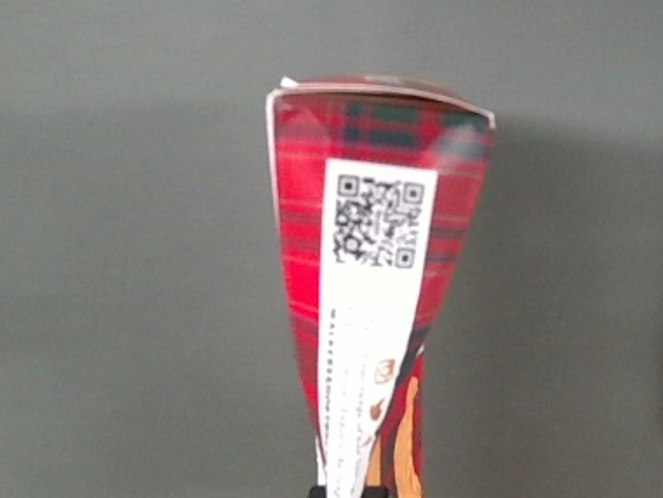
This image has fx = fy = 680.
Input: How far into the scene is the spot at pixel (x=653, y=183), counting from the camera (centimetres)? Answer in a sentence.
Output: The z-distance from the camera to the spot at pixel (x=653, y=183) is 33.4 centimetres.
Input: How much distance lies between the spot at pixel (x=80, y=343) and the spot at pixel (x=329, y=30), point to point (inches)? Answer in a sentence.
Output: Taking depth into account, the spot at pixel (x=80, y=343) and the spot at pixel (x=329, y=30) are 8.6 inches apart.
